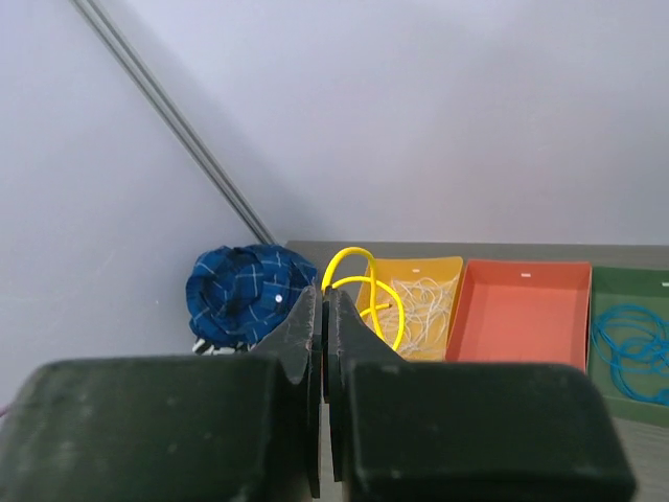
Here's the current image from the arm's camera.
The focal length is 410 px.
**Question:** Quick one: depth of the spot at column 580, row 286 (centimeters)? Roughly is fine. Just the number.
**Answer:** 64

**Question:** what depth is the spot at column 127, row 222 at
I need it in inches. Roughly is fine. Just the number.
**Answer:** 31

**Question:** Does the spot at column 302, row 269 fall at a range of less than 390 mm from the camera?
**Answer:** No.

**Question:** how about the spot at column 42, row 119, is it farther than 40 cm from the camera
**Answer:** Yes.

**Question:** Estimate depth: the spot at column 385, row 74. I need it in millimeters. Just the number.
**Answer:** 604

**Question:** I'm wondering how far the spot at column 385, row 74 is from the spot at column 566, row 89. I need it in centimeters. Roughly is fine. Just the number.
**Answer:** 24

